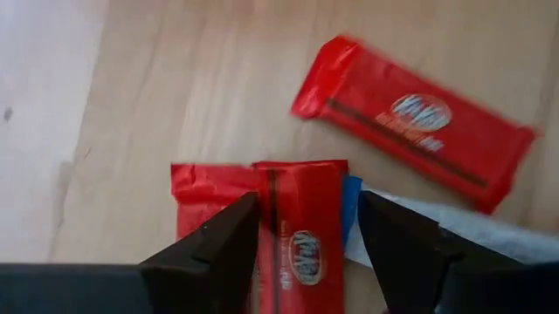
**Question:** Lining up with the red bar located at x=297, y=235 — what's the left/right and up/down move for the gripper? Use centimetres. Just the number. Use signs: + is right and up.
**Answer:** [-0.4, -0.8]

**Question:** i need the depth for the red bar located at x=297, y=235
Use centimetres. Just the number.
**Answer:** 10.6

